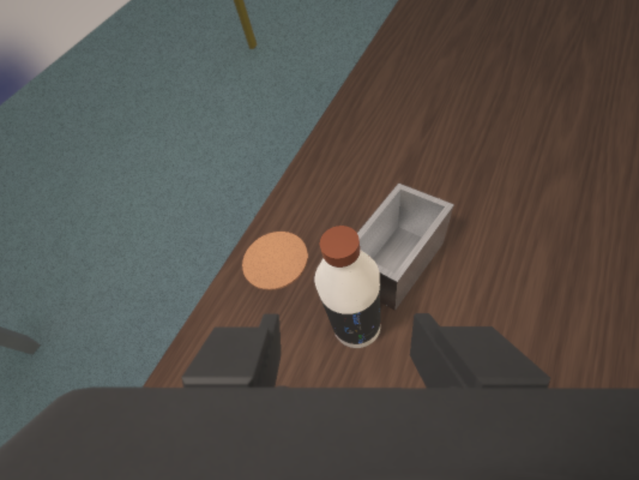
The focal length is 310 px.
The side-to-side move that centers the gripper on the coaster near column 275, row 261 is 7 centimeters left.
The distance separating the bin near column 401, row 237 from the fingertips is 35 centimeters.
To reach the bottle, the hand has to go right.
